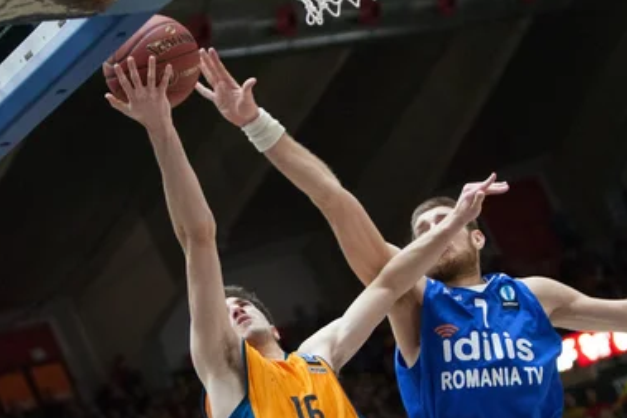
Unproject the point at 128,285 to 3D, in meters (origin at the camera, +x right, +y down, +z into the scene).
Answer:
(-2.51, 1.03, 19.70)

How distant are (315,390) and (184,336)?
1631 cm

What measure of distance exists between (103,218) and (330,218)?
14.6 meters

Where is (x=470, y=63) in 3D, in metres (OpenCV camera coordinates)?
(2.19, -2.03, 20.52)

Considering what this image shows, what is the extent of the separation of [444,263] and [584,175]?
19.4 metres

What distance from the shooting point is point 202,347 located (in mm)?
4227

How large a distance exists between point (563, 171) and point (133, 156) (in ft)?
28.8

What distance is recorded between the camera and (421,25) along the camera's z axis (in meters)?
16.5

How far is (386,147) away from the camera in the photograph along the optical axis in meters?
21.3

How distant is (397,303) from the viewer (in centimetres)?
481

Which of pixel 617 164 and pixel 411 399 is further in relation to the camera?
pixel 617 164

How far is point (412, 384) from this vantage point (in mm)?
4709

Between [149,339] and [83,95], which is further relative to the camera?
[149,339]

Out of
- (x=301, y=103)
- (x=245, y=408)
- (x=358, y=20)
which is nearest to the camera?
(x=245, y=408)

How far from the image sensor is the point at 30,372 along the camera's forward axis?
1933cm

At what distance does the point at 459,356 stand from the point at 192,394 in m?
13.9

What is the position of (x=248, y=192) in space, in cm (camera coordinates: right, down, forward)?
(-84, -21, 1898)

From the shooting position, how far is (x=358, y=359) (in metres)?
19.5

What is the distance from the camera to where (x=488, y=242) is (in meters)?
23.8

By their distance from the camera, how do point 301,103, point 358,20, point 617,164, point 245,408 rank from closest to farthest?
point 245,408
point 358,20
point 301,103
point 617,164

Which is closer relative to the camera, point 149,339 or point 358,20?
point 358,20

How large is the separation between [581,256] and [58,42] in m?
19.2

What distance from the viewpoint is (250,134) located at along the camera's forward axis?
189 inches
